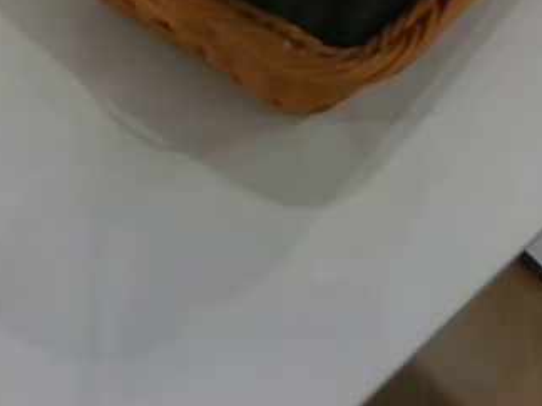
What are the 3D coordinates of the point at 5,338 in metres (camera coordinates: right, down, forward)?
(-0.098, 0.050, 0.383)

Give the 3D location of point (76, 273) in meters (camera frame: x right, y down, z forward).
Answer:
(-0.075, 0.027, 0.396)

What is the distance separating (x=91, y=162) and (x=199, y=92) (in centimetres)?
5.5

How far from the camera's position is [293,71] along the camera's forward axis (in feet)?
1.119

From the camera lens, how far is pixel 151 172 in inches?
16.42

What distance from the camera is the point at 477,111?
0.440 m

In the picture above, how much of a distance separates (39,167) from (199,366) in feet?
0.346

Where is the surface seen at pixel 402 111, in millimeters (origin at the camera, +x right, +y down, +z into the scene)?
(56, -40, 438)

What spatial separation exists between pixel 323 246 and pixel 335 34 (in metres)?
0.102

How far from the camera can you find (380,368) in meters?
0.387

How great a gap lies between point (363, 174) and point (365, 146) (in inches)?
0.54

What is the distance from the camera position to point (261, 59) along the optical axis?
13.63 inches

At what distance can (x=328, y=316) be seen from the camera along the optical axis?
1.293 ft

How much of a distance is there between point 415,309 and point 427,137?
3.10 inches

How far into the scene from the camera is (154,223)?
1.337 feet

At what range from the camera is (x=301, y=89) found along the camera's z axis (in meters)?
0.375

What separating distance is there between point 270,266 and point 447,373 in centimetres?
83.1

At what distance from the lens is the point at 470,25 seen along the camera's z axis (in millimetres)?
460
